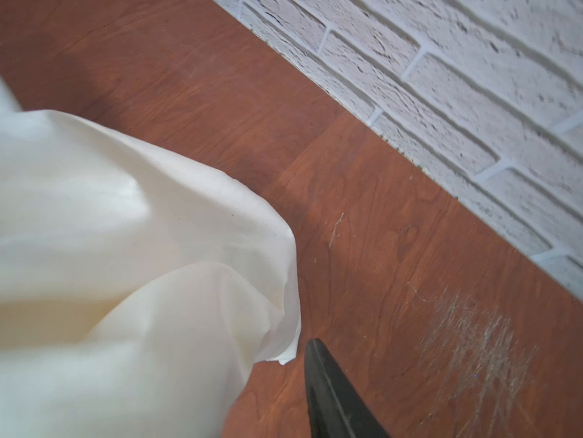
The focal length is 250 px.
distant one of the spot at (374,295), the spot at (487,279)	The spot at (487,279).
range to the spot at (316,114)	0.398 metres.
the spot at (213,422)-the spot at (201,48) closer to camera	The spot at (213,422).
